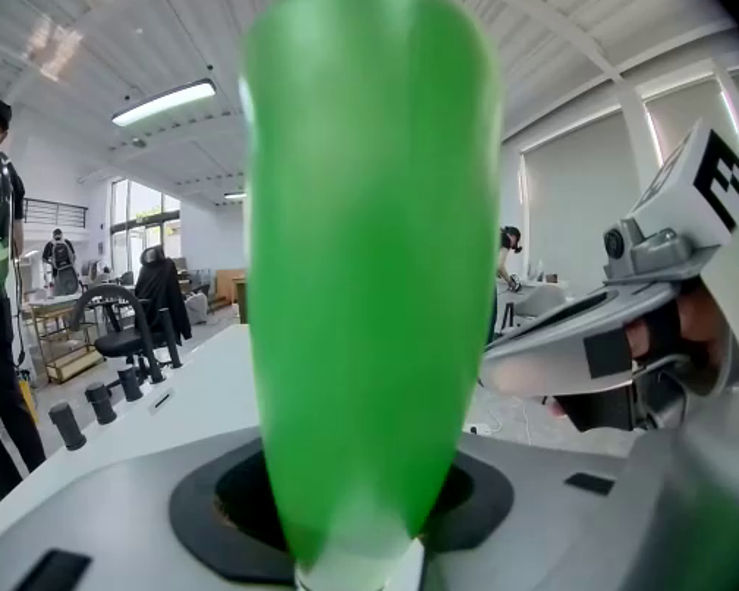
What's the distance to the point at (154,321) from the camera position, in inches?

45

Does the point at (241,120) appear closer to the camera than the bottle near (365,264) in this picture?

no

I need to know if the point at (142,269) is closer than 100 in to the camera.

yes

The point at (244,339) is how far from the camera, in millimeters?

939

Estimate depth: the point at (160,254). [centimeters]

128

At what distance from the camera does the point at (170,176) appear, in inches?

115

